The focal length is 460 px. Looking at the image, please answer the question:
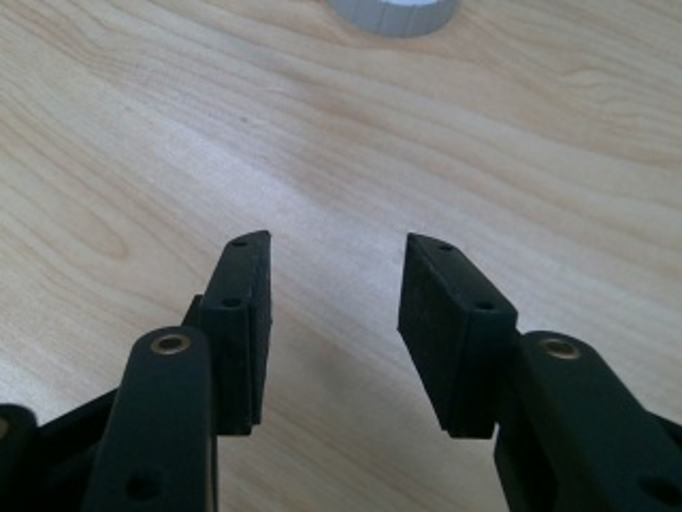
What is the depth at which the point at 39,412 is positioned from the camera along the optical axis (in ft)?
0.392

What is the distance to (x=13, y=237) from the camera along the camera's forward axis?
0.436 ft

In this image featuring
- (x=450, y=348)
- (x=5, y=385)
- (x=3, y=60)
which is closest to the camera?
(x=450, y=348)

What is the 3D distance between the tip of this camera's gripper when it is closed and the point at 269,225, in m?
0.045

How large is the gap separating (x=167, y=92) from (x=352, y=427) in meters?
0.127

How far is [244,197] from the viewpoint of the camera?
0.492 ft

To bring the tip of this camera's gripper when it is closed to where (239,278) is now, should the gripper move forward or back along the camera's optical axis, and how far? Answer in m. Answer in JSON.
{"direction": "back", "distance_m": 0.033}

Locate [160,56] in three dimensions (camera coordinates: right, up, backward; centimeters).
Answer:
(-6.5, 7.2, -16.2)

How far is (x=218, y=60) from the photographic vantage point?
0.166 m

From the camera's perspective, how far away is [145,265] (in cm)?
13.7

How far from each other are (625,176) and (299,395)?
141 mm

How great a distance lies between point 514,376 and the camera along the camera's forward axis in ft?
0.218

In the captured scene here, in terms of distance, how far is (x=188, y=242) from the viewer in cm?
14.2

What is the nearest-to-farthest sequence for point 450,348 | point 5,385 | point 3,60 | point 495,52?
point 450,348, point 5,385, point 3,60, point 495,52

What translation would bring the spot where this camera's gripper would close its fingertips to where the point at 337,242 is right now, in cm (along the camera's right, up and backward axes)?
(0.0, 1.1, -3.8)

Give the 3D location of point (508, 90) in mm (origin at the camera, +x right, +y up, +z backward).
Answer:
(63, 63, -182)

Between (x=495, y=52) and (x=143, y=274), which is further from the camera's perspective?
(x=495, y=52)

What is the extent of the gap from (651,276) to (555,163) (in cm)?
4.9

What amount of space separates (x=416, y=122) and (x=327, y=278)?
68mm

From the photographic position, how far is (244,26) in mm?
172

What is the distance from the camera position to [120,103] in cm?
15.4

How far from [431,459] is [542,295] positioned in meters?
0.064

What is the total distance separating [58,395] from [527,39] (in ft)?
0.689

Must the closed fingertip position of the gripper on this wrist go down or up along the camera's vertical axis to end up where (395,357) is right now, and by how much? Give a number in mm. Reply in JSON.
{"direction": "down", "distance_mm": 24}

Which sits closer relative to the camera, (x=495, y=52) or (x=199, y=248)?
(x=199, y=248)

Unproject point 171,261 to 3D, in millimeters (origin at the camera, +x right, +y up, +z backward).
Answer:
(-52, -2, -139)

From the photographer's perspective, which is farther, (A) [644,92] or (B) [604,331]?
(A) [644,92]
